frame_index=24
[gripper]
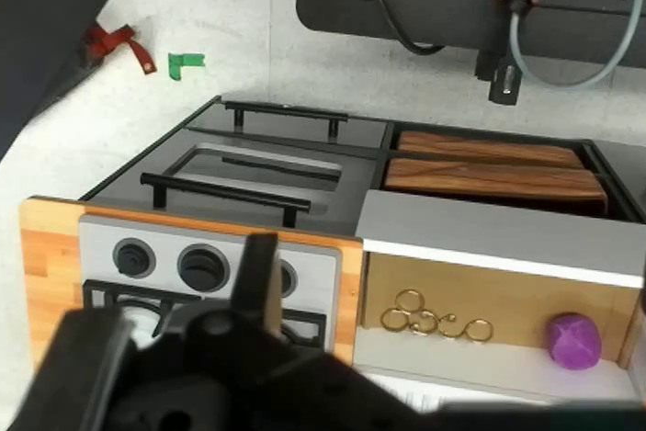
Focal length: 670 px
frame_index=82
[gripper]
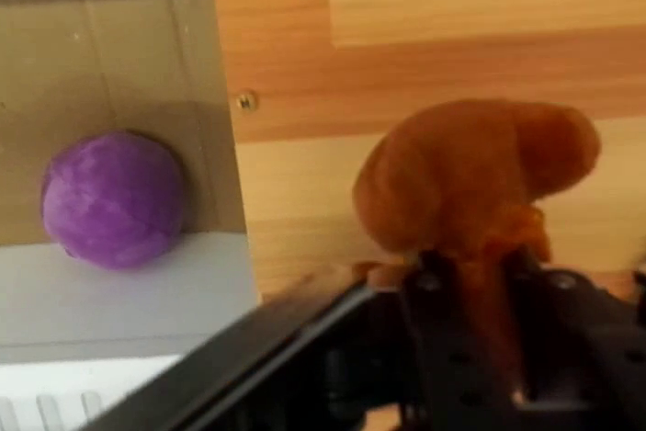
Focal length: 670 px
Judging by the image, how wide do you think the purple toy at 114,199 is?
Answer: Approximately 0.068 m.
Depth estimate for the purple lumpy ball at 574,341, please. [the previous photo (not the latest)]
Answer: It's 0.787 m away.
